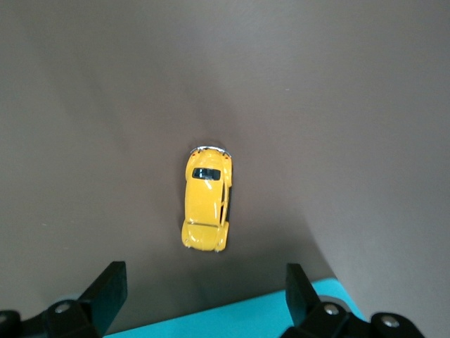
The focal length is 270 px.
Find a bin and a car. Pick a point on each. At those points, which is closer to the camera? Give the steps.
Bin: at (240, 317), depth ≈ 28.7 cm
Car: at (205, 200), depth ≈ 25.5 cm
Depths: 25.5 < 28.7
Closer: car
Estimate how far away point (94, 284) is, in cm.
12.3
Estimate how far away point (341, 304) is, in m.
0.274
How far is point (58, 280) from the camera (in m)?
0.320
